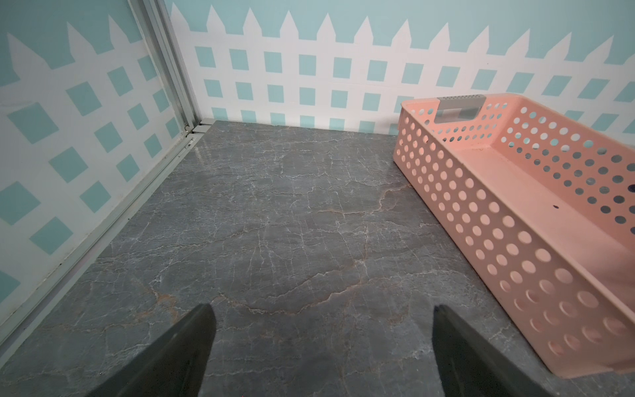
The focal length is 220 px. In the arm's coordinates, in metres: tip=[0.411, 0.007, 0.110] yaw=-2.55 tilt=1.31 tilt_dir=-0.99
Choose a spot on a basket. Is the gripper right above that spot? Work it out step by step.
Basket: pixel (523, 182)
Spot straight below the gripper: (312, 378)
Gap right in the image ≈ 0.303 m
Gap up in the image ≈ 0.209 m
Image right, in the arm's axes = (cos(yaw), sin(yaw)) = (cos(-2.55), sin(-2.55)) = (-0.830, -0.558)
Image up, in the arm's axes = (-sin(yaw), cos(yaw)) = (0.558, -0.830)
Move = gap right · image right + gap up · image up = 0.303 · (-0.830, -0.558) + 0.209 · (0.558, -0.830) = (-0.135, -0.343) m
Target = tip + move = (0.411, 0.007) + (-0.135, -0.343) = (0.276, -0.336) m
Length of the move = √((-0.135)² + (-0.343)²) = 0.369 m
Lined up (within 0.02 m)? 0.369 ≥ 0.02, so no
